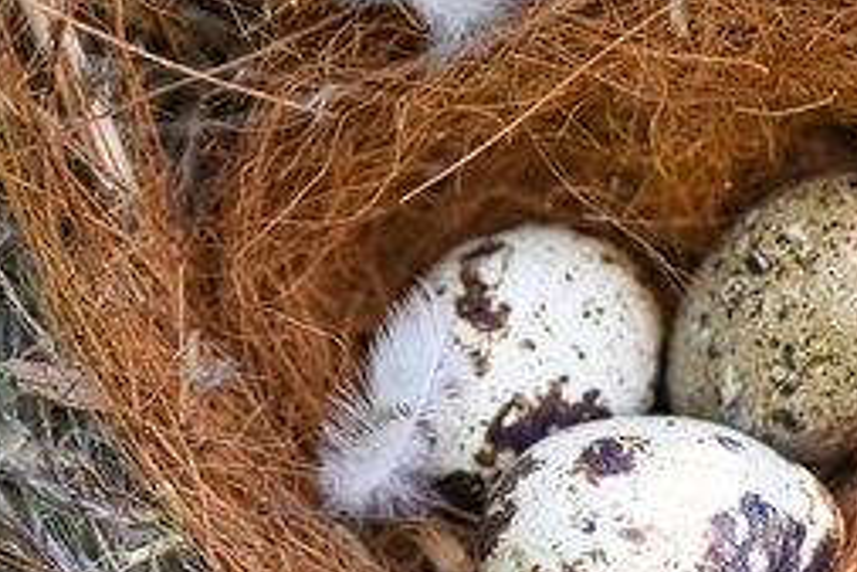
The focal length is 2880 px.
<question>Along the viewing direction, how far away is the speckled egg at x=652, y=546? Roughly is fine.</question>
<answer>10 in from the camera.</answer>
